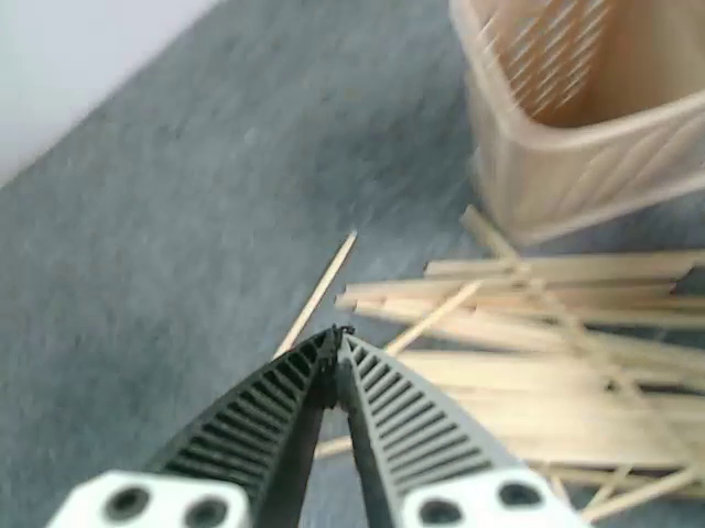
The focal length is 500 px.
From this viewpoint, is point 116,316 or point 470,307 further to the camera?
point 116,316

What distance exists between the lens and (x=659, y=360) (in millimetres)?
267

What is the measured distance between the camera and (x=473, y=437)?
0.089 meters

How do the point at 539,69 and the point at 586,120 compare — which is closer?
the point at 539,69

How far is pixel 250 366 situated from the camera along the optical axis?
330 millimetres

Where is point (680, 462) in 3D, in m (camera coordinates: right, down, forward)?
(0.170, 0.103, 0.257)

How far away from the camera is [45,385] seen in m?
0.369

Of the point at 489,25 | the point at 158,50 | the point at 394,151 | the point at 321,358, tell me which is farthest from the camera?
the point at 158,50

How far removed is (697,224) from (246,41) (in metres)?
0.324

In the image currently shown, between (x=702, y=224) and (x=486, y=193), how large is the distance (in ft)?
0.384

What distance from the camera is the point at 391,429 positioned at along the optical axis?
0.093 meters

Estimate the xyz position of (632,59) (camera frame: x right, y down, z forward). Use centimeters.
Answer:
(13.0, -9.4, 23.0)

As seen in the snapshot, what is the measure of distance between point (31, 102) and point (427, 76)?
28.7 centimetres

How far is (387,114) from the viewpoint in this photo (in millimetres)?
336

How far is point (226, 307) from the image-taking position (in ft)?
1.122

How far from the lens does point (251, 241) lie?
346 millimetres

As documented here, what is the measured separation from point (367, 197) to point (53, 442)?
0.285 meters

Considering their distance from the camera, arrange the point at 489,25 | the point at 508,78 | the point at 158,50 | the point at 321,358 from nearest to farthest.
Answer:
1. the point at 321,358
2. the point at 489,25
3. the point at 508,78
4. the point at 158,50

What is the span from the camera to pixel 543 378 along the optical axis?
281 mm

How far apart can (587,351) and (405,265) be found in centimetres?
11.4

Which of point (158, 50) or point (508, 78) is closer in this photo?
point (508, 78)

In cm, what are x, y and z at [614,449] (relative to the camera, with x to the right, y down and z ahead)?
(14.0, 9.9, 26.7)

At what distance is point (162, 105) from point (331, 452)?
0.285 meters
